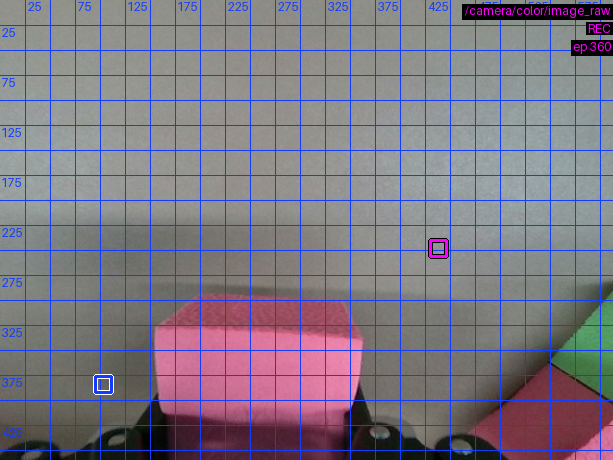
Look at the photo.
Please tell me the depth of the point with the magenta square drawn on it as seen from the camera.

23.8 cm

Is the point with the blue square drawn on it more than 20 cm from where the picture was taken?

yep

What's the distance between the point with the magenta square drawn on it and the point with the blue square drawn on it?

20.4 cm

